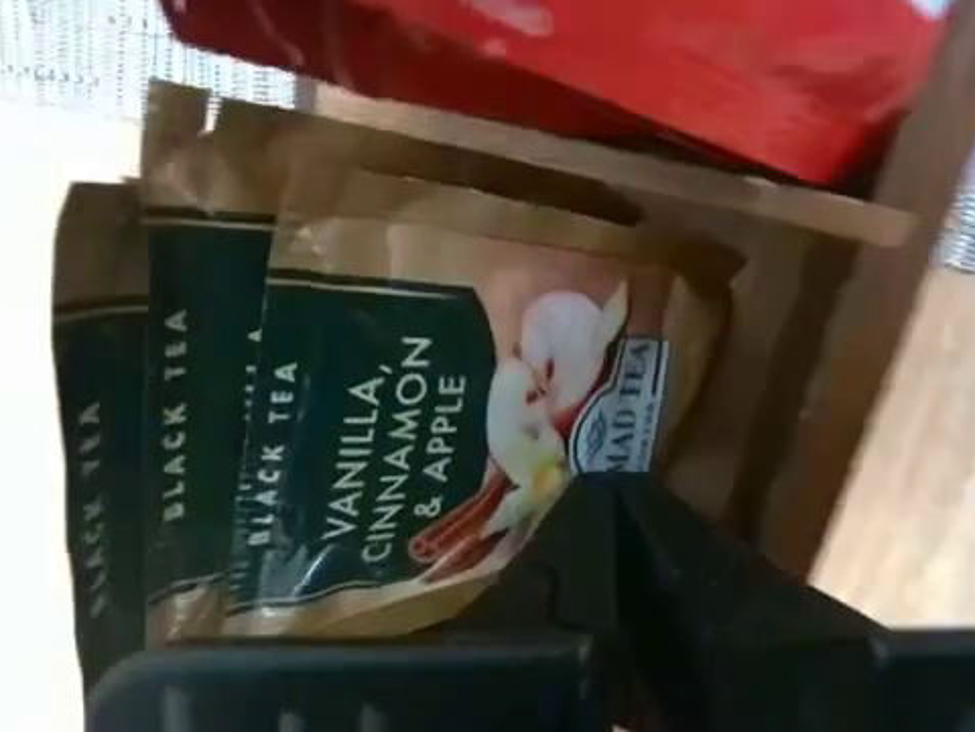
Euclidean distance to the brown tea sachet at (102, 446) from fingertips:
2.9 inches
